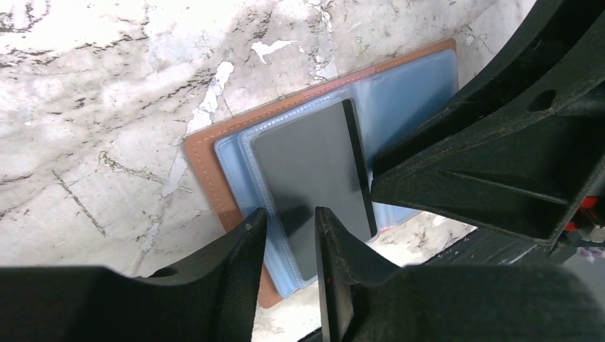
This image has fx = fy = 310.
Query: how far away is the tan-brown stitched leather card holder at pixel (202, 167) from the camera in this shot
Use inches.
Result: 5.3 inches.
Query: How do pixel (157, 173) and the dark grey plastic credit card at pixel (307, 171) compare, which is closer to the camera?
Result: Pixel (157, 173).
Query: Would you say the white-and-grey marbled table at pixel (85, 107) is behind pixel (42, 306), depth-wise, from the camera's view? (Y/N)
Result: Y.
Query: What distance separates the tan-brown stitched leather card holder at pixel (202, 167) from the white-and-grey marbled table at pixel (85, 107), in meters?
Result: 0.047 meters.
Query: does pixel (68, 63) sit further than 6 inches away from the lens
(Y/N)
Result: N.
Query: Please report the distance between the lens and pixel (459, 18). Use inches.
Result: 7.0 inches.
